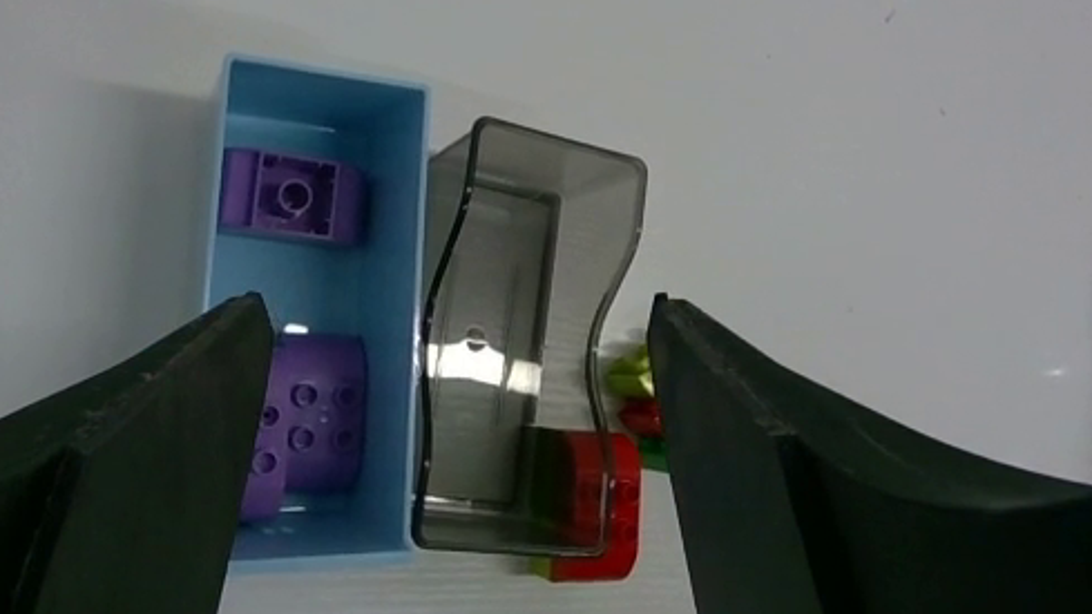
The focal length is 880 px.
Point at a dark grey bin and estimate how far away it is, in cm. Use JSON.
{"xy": [519, 342], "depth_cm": 40.1}
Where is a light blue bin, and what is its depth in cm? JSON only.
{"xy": [255, 532], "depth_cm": 30.2}
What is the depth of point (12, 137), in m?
0.327
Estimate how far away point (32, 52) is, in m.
0.334
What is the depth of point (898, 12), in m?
0.547
